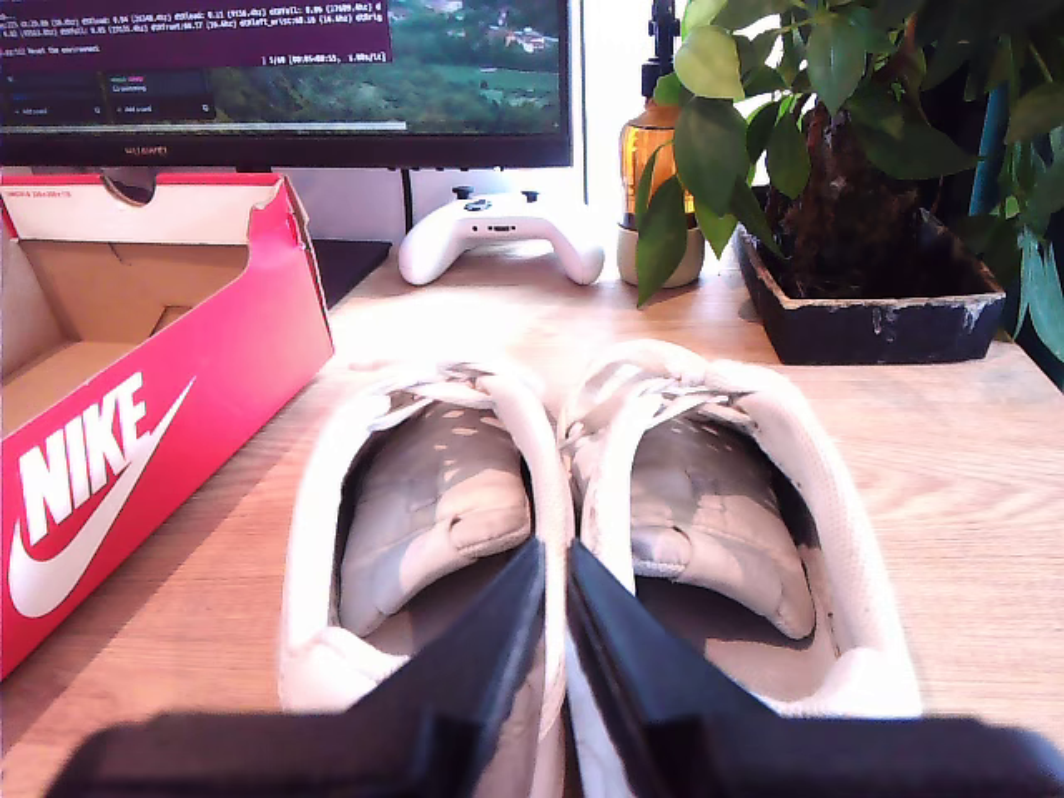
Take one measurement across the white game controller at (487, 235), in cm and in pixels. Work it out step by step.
Actual size ≈ 14.1 cm
Endpoints: (406, 236), (594, 234)
Size in pixels = √((594 − 406)² + (236 − 234)²) = 188 px
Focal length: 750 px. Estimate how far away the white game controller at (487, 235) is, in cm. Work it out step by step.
Depth = focal length × actual size ÷ size in pixels = 750 × 14.1 ÷ 188 = 56.2 cm
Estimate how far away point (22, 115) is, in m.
0.503
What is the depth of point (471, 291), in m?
0.562
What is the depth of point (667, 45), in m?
0.490
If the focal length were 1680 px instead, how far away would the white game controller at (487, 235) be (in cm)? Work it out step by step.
Depth = focal length × actual size ÷ size in pixels = 1680 × 14.1 ÷ 188 = 126.0 cm
